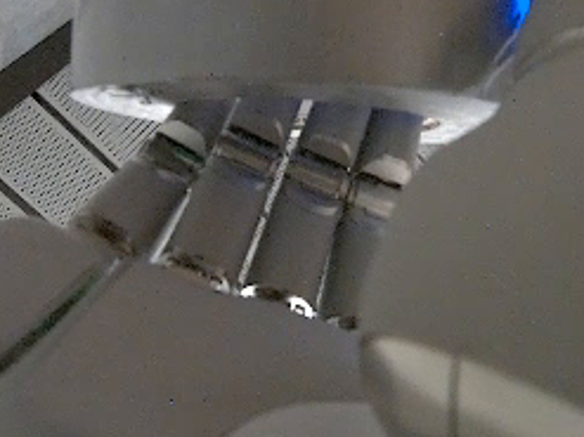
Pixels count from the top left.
Pick the nearer of point (322, 178) and point (48, 187).
point (322, 178)
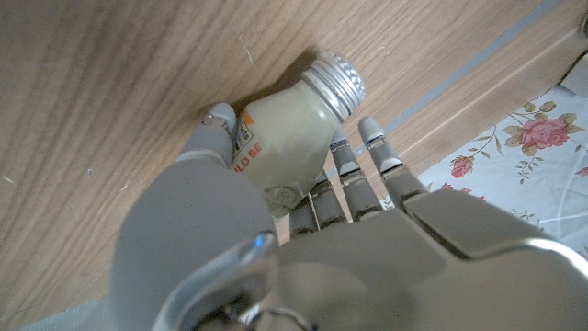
Pick the nearer of point (73, 174) and the cap seen at (336, 78).
the cap seen at (336, 78)
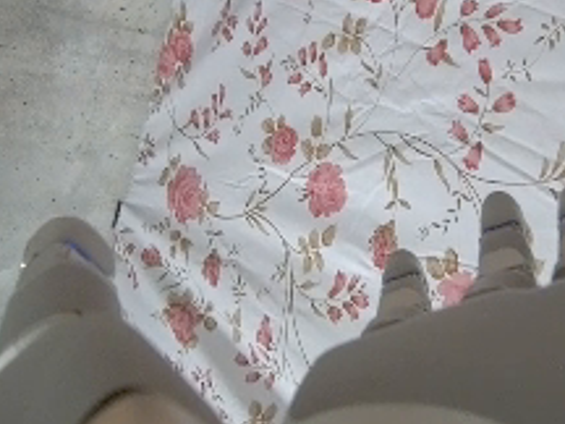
Pick the nearer of point (215, 37) and point (490, 90).
point (490, 90)
